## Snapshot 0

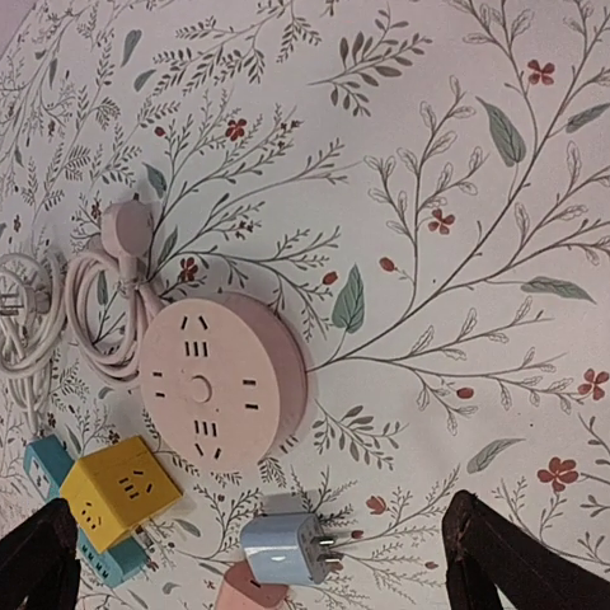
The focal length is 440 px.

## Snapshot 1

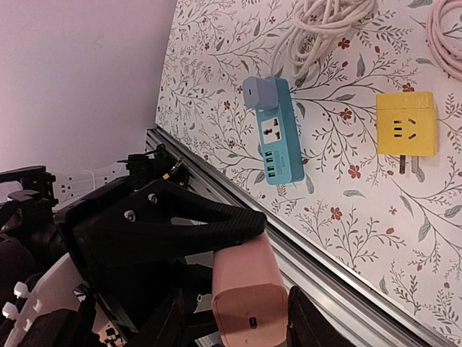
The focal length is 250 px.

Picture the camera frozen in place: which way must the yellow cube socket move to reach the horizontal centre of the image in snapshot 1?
left

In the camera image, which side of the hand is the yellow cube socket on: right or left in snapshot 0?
left

